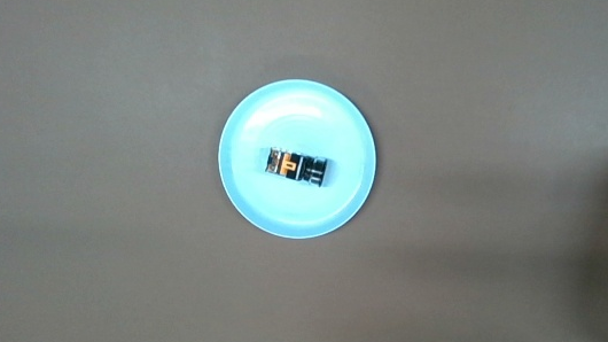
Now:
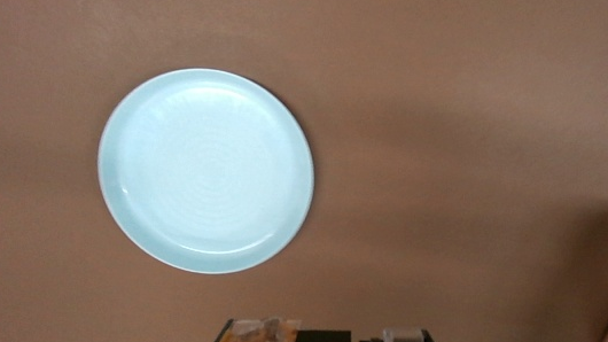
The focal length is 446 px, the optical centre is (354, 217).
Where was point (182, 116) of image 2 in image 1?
[276, 118]
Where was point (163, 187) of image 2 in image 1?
[265, 174]
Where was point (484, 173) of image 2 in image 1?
[516, 137]
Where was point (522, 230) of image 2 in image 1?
[557, 181]
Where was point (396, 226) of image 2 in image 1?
[448, 189]
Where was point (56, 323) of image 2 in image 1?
[191, 291]
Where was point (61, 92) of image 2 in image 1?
[191, 112]
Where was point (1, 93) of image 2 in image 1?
[153, 119]
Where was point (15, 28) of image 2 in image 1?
[162, 72]
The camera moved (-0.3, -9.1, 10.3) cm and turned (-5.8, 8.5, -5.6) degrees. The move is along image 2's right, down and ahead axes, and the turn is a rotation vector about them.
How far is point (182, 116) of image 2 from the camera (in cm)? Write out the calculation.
In image 1: (276, 118)
Lens distortion: small
With the camera's turn undone = (276, 118) rotated by (5.8, -8.5, 5.6) degrees = (215, 54)
Shift in y = 54 - 116 = -62 px
Pixels from centre = 54 - 217 = -163 px
Depth = (focal length * move down - pixels from centre * move ahead) / shift = (446 * (-9.1) - (-163) * 10.3) / (-62) = (-4058.6 - (-1678.9)) / (-62) = -2379.7 / (-62) = 38.4 cm
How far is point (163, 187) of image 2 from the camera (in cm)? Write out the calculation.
In image 1: (265, 174)
Lens distortion: small
With the camera's turn undone = (265, 174) rotated by (5.8, -8.5, 5.6) degrees = (199, 113)
Shift in y = 113 - 187 = -74 px
Pixels from centre = 113 - 217 = -104 px
Depth = (focal length * move down - pixels from centre * move ahead) / shift = (446 * (-9.1) - (-104) * 10.3) / (-74) = (-4058.6 - (-1071.2)) / (-74) = -2987.4 / (-74) = 40.4 cm
